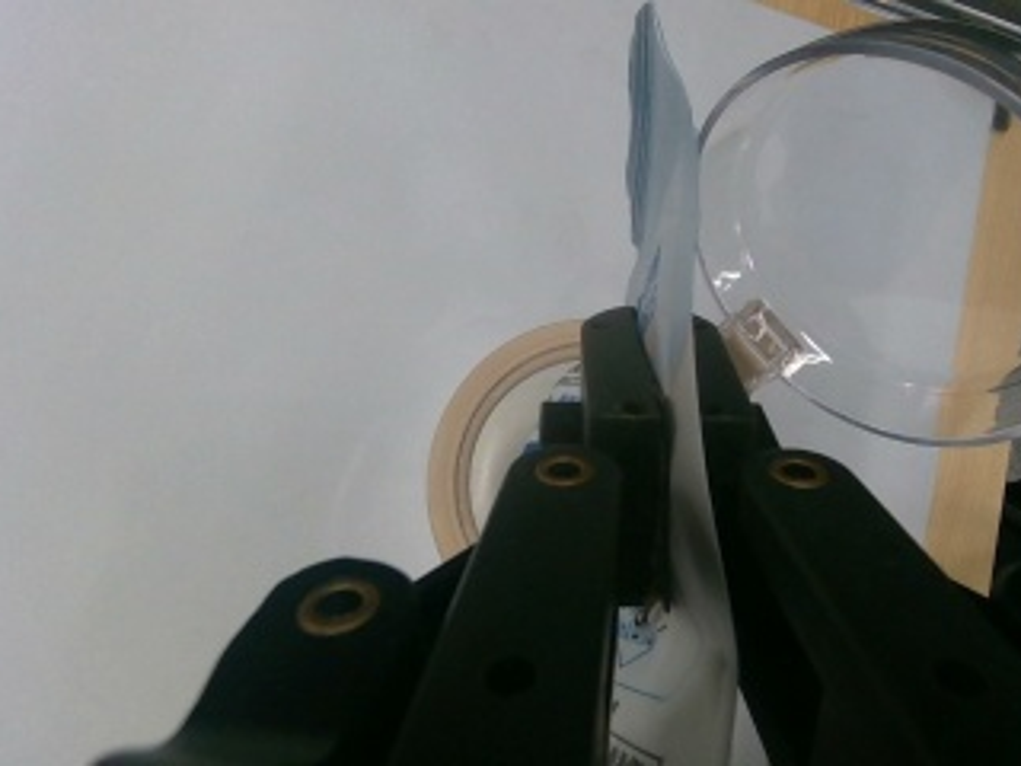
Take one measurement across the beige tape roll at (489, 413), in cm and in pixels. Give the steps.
Actual size: about 5.3 cm
Edge pixels: (432, 523), (544, 327)
Size in pixels = sqrt((544 - 432)^2 + (523 - 327)^2) = 226 px
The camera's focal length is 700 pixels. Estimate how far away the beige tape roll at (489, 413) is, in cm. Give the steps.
Depth = focal length * actual size / size in pixels = 700 * 5.3 / 226 = 16.4 cm
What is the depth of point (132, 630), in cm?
22.4
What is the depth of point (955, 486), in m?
0.28
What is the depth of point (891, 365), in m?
0.15
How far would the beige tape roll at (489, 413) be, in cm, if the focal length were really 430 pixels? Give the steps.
Depth = focal length * actual size / size in pixels = 430 * 5.3 / 226 = 10.1 cm
